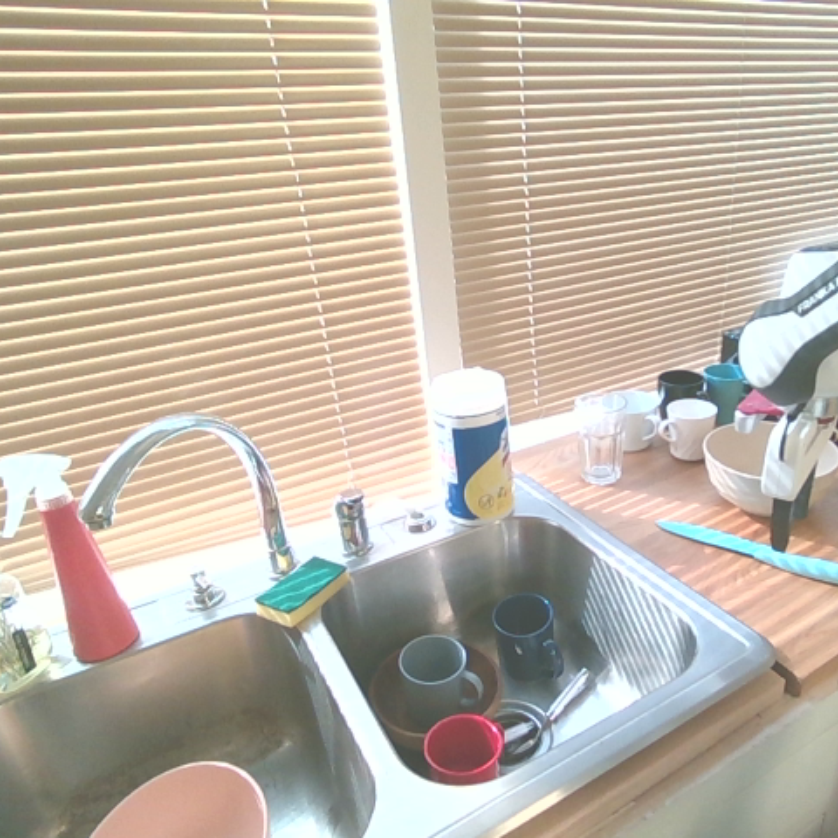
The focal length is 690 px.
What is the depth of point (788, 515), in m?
0.780
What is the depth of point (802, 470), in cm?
74.1
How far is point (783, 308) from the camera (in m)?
0.602
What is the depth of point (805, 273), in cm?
69.5
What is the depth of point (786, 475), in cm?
72.0
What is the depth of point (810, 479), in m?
0.850
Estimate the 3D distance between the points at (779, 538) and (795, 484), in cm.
10.8
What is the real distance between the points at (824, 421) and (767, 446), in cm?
8.6
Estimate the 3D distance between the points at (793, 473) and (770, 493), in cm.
3.4
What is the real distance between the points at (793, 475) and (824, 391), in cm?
12.3
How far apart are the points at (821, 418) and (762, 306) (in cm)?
17.7
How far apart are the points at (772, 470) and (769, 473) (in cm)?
0.6
